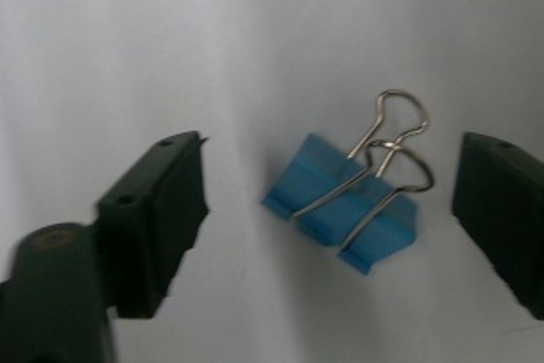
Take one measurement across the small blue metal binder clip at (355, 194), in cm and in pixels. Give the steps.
Real size ≈ 5.7 cm
Edge pixels: (321, 244), (420, 102)
Size in the image = √((420 - 321)² + (244 - 102)²) = 173 px
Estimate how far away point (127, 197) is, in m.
0.070
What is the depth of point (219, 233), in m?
0.136
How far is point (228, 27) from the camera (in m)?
0.130
